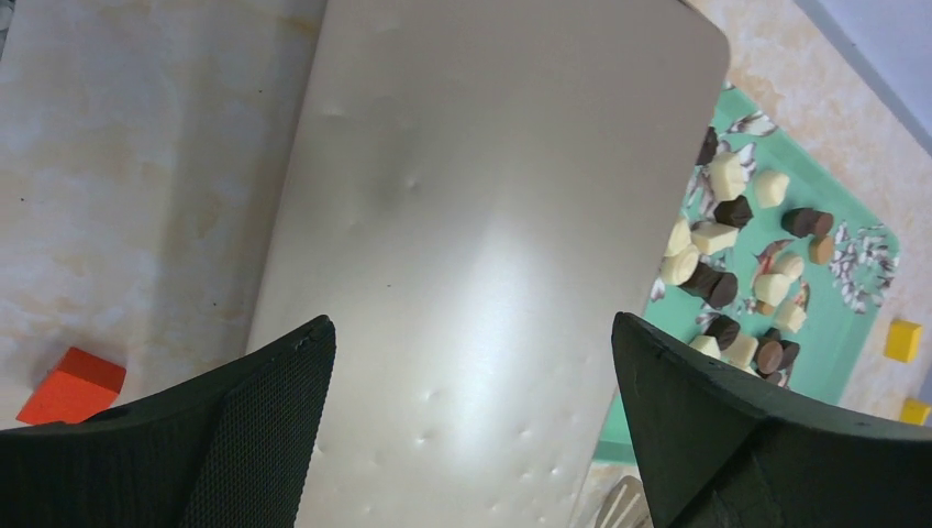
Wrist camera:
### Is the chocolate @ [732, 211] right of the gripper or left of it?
right

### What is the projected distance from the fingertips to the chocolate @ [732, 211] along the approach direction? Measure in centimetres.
around 20.0 cm

